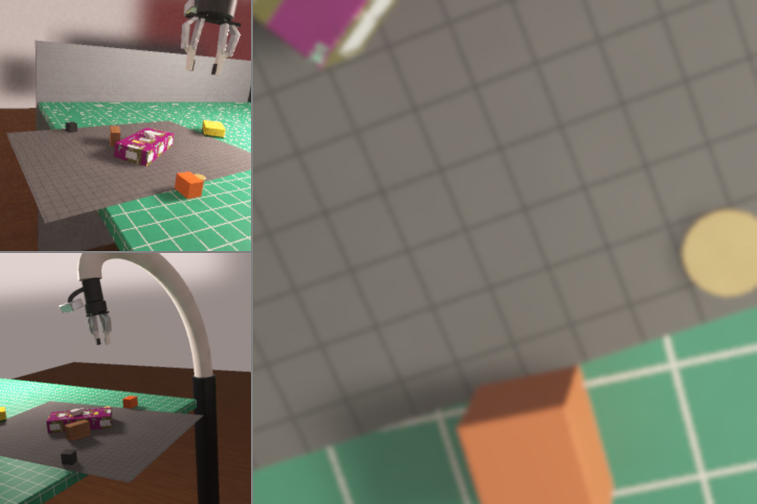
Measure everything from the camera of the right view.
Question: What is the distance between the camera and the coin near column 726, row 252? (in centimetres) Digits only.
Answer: 32.5

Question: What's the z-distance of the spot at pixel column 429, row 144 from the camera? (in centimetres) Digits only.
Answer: 33.4

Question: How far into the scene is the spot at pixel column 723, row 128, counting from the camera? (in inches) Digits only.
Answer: 12.5

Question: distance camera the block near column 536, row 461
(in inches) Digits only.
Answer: 12.6

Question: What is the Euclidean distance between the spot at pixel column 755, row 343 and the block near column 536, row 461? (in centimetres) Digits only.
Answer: 6.9

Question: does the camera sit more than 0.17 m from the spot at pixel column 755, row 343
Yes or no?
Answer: yes

